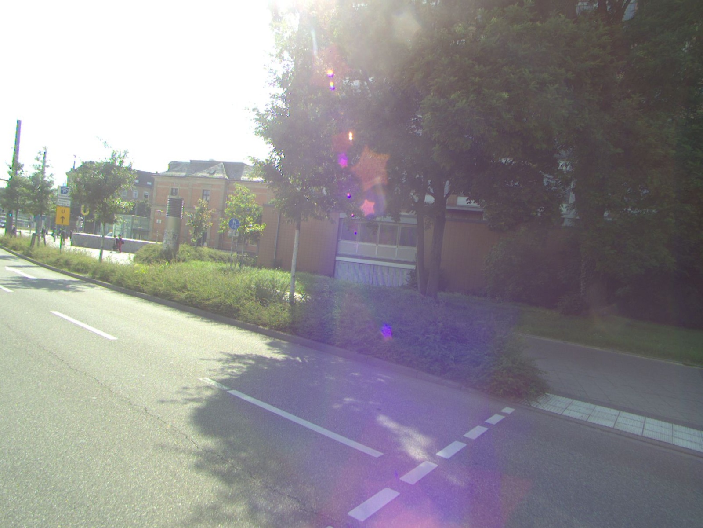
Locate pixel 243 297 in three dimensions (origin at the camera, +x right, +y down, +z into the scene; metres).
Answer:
(-2.68, 0.81, 10.79)

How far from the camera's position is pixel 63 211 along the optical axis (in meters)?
22.0

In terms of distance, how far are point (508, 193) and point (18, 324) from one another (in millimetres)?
11200

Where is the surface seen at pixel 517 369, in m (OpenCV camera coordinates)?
(2.43, 1.49, 6.25)

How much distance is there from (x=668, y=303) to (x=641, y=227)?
11385 mm

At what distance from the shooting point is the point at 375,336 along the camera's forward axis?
7678 mm

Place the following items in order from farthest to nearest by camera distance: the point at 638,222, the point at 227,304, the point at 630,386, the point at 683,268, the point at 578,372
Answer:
the point at 683,268 > the point at 638,222 > the point at 227,304 > the point at 578,372 > the point at 630,386

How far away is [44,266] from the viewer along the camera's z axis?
1988cm

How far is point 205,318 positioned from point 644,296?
18.6 metres

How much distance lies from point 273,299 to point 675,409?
26.9 ft

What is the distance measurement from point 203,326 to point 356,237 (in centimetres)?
2156

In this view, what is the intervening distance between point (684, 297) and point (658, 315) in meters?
2.65

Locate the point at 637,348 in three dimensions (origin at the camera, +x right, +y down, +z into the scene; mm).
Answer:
(7387, 2106, 10997)

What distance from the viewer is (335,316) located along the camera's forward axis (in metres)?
8.15

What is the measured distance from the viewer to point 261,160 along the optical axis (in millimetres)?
9576

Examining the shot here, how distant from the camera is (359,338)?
7.60 metres

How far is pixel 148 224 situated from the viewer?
57800mm

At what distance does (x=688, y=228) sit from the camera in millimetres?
10914

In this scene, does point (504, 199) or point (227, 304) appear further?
point (504, 199)

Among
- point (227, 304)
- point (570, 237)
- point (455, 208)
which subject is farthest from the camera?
point (455, 208)

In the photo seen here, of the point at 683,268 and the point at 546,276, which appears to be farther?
the point at 546,276

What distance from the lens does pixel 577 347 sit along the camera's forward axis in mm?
10946

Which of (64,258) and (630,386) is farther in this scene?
(64,258)
